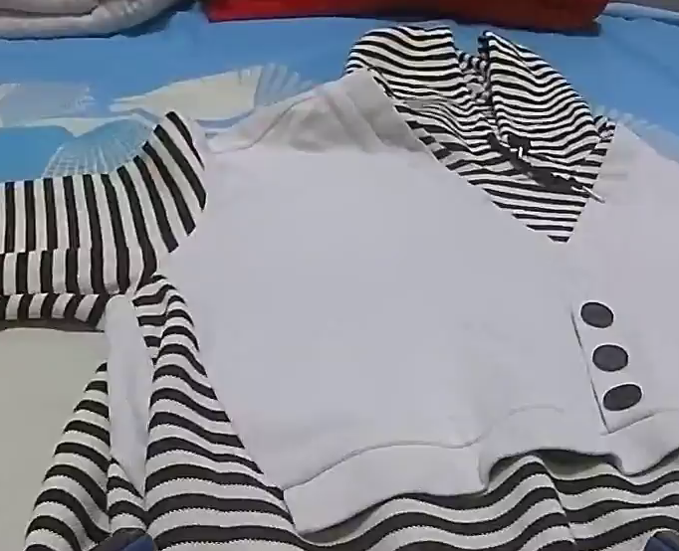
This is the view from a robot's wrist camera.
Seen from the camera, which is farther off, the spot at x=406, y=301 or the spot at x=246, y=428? the spot at x=406, y=301
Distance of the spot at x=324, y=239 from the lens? 48.7 centimetres
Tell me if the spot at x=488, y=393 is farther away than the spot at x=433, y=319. no
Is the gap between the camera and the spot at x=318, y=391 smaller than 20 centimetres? no
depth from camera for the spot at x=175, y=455 29.6 centimetres
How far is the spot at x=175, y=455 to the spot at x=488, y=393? 15.4 centimetres
